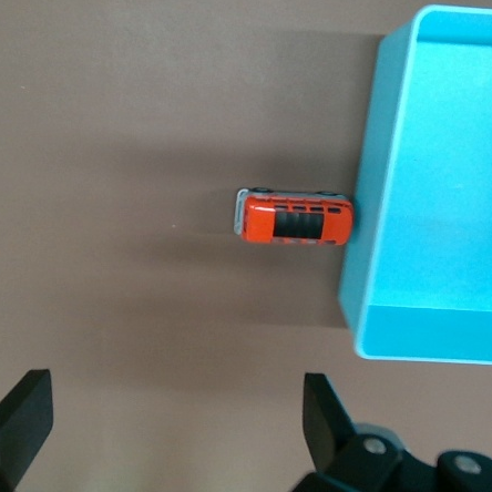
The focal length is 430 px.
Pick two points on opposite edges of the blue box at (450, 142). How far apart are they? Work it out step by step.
Physical size ≈ 32.7 cm
Endpoints: (450, 7), (450, 361)
Size in pixels = 361 − 7 = 354 px
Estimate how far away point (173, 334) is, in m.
0.532
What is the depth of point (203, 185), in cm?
48.0
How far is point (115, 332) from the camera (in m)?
0.533
